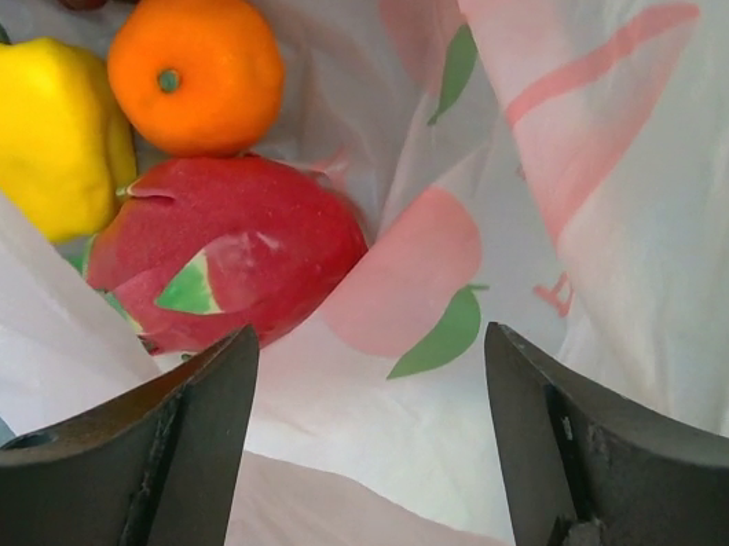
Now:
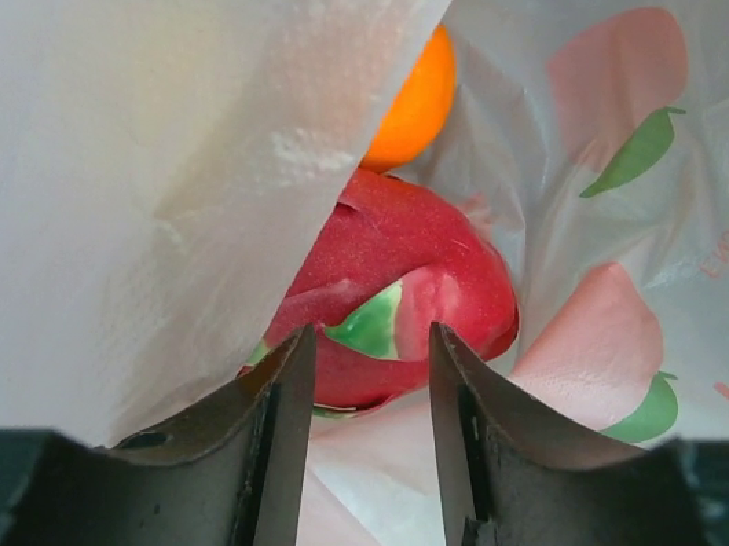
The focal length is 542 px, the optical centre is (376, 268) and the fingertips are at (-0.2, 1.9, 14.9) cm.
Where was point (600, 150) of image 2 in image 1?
[437, 77]
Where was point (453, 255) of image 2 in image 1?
[260, 217]
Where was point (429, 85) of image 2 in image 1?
[228, 70]
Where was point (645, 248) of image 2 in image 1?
[470, 167]
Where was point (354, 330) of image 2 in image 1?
[174, 296]
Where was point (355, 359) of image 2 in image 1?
[183, 317]
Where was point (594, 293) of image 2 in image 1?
[409, 221]
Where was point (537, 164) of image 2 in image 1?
[387, 103]
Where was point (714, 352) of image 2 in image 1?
[530, 257]
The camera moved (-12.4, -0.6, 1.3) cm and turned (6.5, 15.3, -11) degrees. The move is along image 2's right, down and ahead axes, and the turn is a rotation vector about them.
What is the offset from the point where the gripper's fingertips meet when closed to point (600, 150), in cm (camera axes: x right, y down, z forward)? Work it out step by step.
In image 1: (437, 77)
Lens distortion: small
Without the rotation = (437, 77) rotated by (-6.5, -15.3, 11) degrees = (321, 145)
Disparity in x = 321 − 600 = -279 px
Pixels from centre = 321 − 376 = -55 px
Depth = (focal length × move right − pixels from centre × move ahead) ÷ disparity = (542 × (-12.4) − (-55) × 1.3) ÷ (-279) = (-6720.8 − (-71.5)) ÷ (-279) = -6649.3 ÷ (-279) = 23.8 cm
Right of the camera = (x − centre x) × depth ÷ focal length = (600 − 376) × 23.8 ÷ 542 = 9.8 cm
Down from the camera = (y − centre y) × depth ÷ focal length = (150 − 268) × 23.8 ÷ 542 = -5.2 cm
Offset = (right, down, depth) − fingertips = (9.8, -5.2, 23.8) − (-0.2, 1.9, 14.9) = (10.0, -7.1, 8.9) cm
Would the fingertips close on that exact spot? no
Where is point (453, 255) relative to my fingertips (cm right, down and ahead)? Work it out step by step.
In image 1: (260, 217)
Lens distortion: small
Without the rotation = (260, 217) rotated by (-6.5, -15.3, 11) degrees = (105, 239)
Disparity in x = 105 − 453 = -348 px
Pixels from centre = 105 − 376 = -271 px
Depth = (focal length × move right − pixels from centre × move ahead) ÷ disparity = (542 × (-12.4) − (-271) × 1.3) ÷ (-348) = (-6720.8 − (-352.3)) ÷ (-348) = -6368.5 ÷ (-348) = 18.3 cm
Right of the camera = (x − centre x) × depth ÷ focal length = (453 − 376) × 18.3 ÷ 542 = 2.6 cm
Down from the camera = (y − centre y) × depth ÷ focal length = (255 − 268) × 18.3 ÷ 542 = -0.4 cm
Offset = (right, down, depth) − fingertips = (2.6, -0.4, 18.3) − (-0.2, 1.9, 14.9) = (2.8, -2.3, 3.4) cm
Would the fingertips close on that exact spot? no
